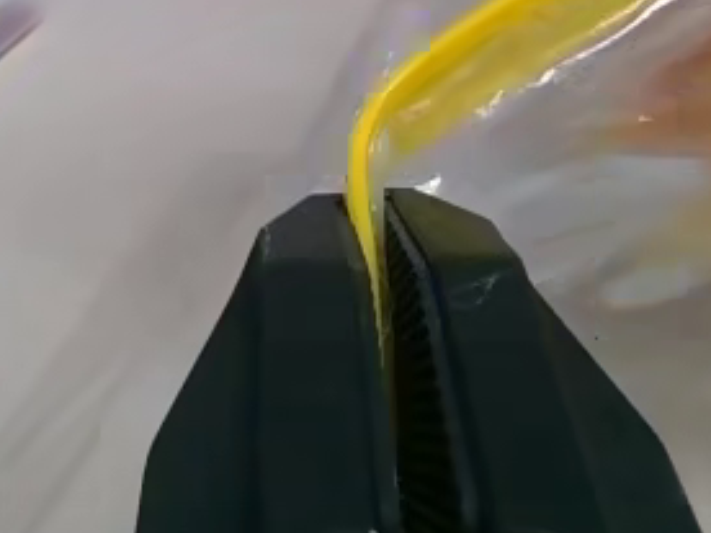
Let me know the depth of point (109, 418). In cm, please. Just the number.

20.2

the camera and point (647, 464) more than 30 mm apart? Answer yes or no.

yes

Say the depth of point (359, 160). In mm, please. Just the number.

99

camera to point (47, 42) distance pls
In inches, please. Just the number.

13.7

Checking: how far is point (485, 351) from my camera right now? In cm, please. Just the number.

7.2

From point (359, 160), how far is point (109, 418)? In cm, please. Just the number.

12.0

